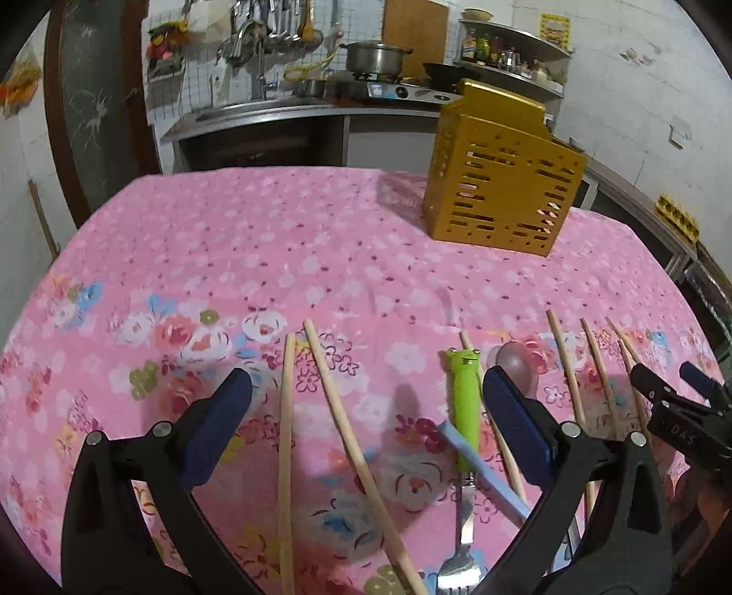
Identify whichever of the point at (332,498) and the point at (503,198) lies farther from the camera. The point at (503,198).
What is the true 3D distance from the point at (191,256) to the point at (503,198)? Approximately 305 mm.
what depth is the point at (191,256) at Approximately 229 mm.
